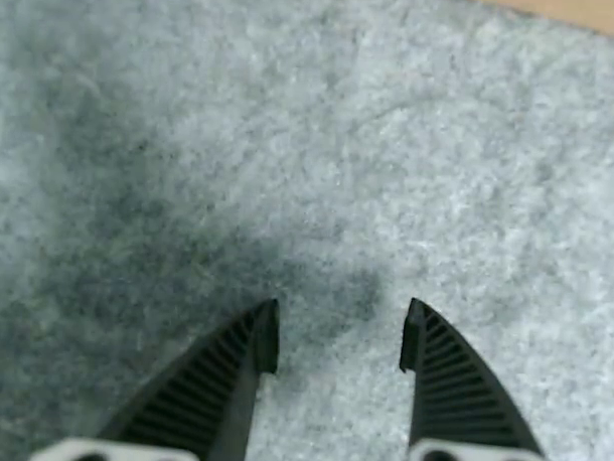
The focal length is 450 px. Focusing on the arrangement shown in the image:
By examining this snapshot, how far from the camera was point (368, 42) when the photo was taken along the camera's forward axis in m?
0.14

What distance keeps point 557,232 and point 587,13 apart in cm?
6.9

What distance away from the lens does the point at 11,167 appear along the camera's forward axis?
0.14 meters

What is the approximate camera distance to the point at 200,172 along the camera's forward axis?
0.454ft

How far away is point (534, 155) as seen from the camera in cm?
13.9

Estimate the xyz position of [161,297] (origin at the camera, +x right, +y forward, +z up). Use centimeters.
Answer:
(-4.3, 13.4, -2.0)

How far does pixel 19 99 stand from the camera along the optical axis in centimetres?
14.1

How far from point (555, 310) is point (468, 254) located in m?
0.03

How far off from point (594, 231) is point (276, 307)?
0.10 meters

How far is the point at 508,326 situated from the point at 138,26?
0.479ft

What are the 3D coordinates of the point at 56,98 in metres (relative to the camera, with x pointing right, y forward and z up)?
(-0.076, 0.140, 0.040)

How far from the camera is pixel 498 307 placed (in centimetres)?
13.5

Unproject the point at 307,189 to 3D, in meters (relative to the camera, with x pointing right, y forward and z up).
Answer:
(0.000, 0.138, 0.012)

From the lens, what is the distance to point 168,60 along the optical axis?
0.467ft

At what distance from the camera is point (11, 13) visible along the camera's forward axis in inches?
5.67

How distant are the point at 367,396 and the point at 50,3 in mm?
156

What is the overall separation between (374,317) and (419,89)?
7.2cm

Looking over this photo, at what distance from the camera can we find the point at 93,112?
0.459ft
